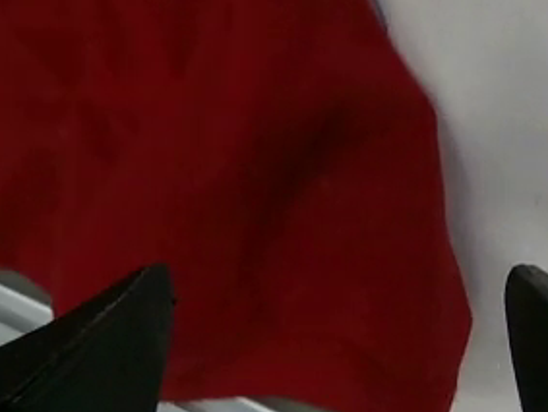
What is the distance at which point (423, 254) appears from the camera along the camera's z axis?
0.211m

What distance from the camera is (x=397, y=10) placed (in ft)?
0.654

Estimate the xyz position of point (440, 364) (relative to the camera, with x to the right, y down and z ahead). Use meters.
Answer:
(0.049, 0.046, 0.220)

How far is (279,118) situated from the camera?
208mm

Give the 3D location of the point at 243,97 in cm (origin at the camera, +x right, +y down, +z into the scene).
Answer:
(-0.8, -2.9, 20.7)

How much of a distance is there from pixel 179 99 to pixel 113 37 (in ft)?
0.088

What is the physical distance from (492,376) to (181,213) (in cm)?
10.8

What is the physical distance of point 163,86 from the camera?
221 millimetres

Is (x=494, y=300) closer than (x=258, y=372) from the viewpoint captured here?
Yes

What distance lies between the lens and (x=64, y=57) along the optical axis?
235 millimetres

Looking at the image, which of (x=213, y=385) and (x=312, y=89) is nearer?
(x=312, y=89)

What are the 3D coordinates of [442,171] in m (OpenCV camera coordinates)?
(0.048, -0.010, 0.212)

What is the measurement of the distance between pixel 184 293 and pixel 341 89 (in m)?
0.084

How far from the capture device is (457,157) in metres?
0.209

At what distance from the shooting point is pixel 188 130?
0.723ft

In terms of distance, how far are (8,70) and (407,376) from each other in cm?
15.6

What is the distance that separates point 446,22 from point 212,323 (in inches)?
4.64

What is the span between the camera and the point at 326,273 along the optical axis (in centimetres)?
22.6

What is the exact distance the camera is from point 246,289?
0.238 meters

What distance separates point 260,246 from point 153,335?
9.7cm

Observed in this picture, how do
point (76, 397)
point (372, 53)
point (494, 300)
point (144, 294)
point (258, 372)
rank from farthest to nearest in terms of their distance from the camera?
point (258, 372), point (494, 300), point (372, 53), point (144, 294), point (76, 397)

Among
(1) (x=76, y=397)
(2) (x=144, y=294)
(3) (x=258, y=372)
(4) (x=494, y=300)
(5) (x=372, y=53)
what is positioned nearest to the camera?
(1) (x=76, y=397)

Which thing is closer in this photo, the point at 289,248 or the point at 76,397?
the point at 76,397
